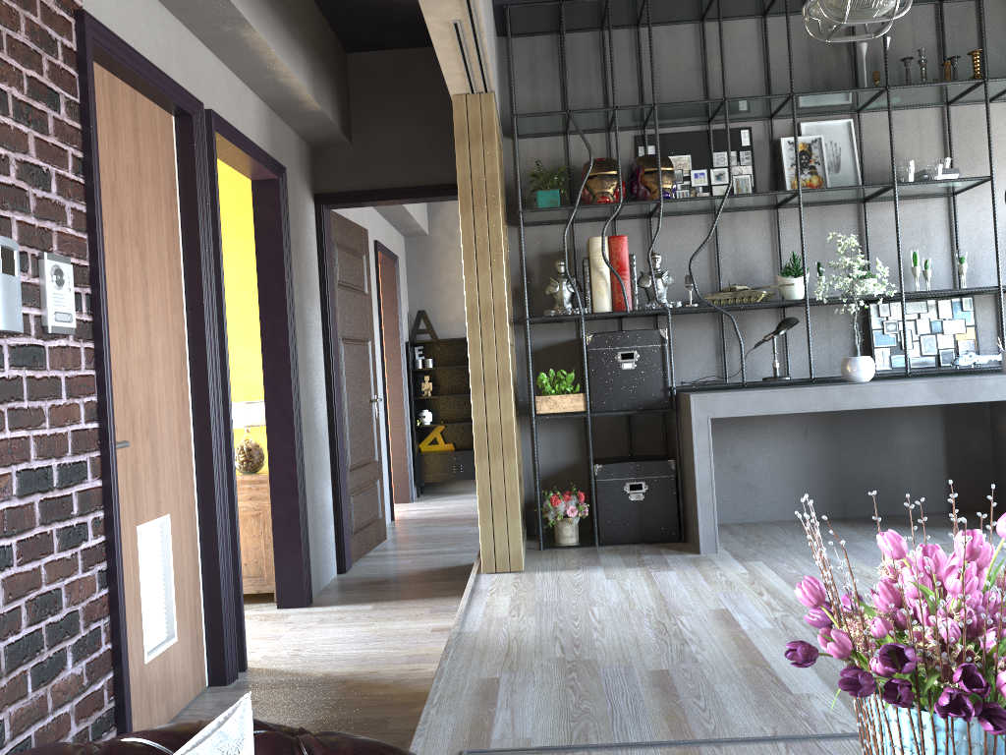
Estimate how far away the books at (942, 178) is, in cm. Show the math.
Edges: (924, 178), (959, 177)
True span ≈ 22.0 cm
Span in pixels = sqrt((959 - 924)^2 + (178 - 177)^2) = 35 px
Focal length ≈ 870 px
Distance = focal length * true span / span in pixels = 870 * 22.0 / 35 = 546.9 cm
